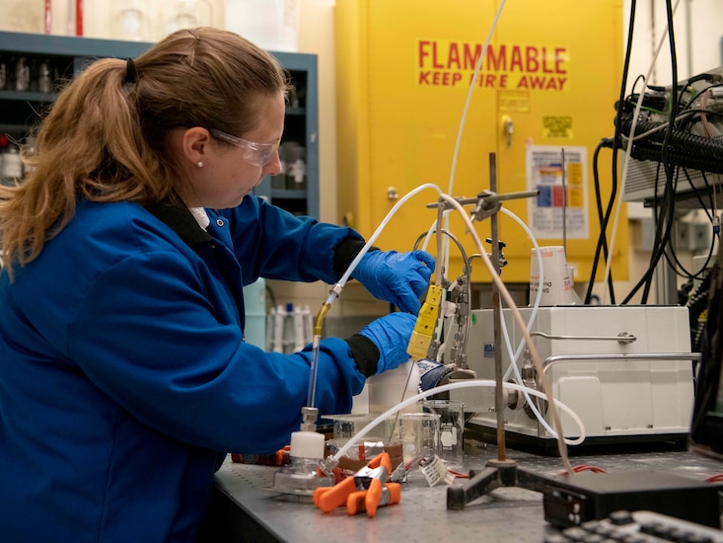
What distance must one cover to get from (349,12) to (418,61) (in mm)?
377

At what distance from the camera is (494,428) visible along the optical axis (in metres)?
1.35

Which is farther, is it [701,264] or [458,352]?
[701,264]

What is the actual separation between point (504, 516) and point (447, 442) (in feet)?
1.18

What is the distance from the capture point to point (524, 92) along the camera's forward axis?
3.11 metres

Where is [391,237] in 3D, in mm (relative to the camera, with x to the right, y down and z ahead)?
(111, -127, 2875)

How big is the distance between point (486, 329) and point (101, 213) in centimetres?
73

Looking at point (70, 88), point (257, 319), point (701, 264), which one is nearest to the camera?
point (70, 88)

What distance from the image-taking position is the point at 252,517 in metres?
0.90

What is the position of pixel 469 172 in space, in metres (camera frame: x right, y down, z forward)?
(0.43, -0.39, 3.02)

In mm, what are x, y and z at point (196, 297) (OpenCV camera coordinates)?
(-215, 34, 1011)

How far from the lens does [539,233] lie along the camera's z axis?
3.06 m

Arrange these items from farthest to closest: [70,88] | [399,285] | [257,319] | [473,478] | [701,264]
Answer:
[257,319], [701,264], [399,285], [70,88], [473,478]

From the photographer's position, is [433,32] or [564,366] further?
[433,32]

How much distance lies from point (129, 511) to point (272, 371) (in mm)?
254

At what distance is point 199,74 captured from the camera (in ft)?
3.75

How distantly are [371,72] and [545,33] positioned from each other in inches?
29.9

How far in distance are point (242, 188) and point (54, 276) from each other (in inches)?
14.5

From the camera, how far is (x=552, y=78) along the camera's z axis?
124 inches

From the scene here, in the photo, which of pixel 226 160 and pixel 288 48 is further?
pixel 288 48

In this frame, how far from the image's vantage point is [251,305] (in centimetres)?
297

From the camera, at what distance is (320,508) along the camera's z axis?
90 cm

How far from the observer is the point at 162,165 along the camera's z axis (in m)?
1.17
